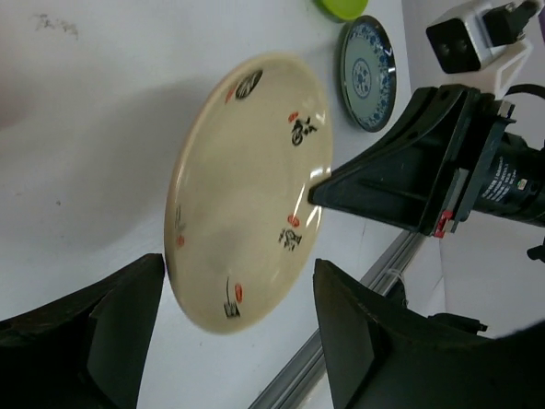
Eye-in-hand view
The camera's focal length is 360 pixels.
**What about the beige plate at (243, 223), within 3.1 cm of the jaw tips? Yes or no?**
no

